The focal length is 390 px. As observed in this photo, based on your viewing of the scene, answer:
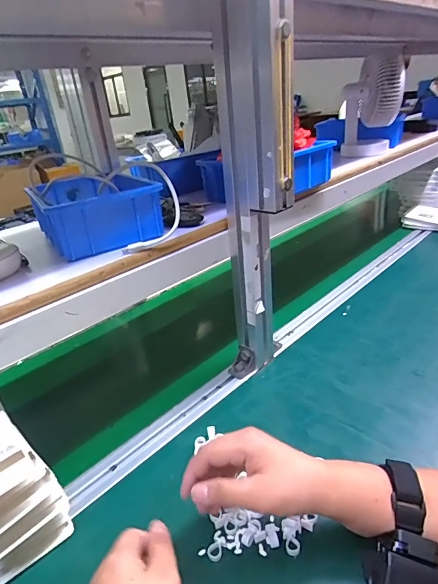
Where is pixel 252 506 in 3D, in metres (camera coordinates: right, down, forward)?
(0.027, 0.172, 0.311)

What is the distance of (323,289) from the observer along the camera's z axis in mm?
839

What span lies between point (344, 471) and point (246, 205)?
0.314m

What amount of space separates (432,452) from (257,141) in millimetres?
402

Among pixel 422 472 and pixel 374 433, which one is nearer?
pixel 422 472

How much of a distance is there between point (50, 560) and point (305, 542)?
0.243 metres

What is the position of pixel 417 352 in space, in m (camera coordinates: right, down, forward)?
(0.300, 0.091, 0.586)

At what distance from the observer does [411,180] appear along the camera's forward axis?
3.517ft

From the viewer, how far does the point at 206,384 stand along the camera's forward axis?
0.592 metres

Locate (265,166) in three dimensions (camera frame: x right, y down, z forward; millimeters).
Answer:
(53, -144, 443)

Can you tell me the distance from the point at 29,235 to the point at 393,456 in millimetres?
551

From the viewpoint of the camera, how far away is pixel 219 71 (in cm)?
44.5

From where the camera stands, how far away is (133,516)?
1.331 feet

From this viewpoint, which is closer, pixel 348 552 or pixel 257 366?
pixel 348 552

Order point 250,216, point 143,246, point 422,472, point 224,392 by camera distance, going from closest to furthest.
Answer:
point 422,472, point 143,246, point 250,216, point 224,392

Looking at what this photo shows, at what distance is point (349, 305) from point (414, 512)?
0.454 metres

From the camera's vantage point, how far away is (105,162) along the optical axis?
71.4 centimetres

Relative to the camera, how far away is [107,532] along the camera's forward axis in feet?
1.281

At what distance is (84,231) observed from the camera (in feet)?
1.410

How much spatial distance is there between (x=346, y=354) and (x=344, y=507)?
31.4cm

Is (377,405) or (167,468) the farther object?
(377,405)

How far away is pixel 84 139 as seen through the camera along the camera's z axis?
27.73 inches

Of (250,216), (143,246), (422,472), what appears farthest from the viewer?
(250,216)
